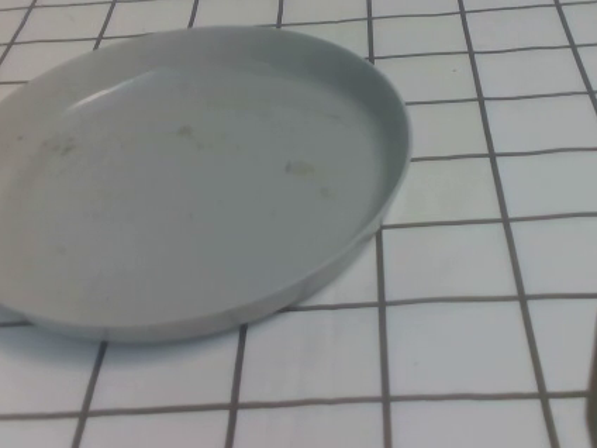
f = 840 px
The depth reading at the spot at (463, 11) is 416 mm.
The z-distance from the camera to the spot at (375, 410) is 254 mm.
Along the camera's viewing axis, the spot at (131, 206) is 330 mm out.
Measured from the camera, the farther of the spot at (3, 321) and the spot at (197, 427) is the spot at (3, 321).
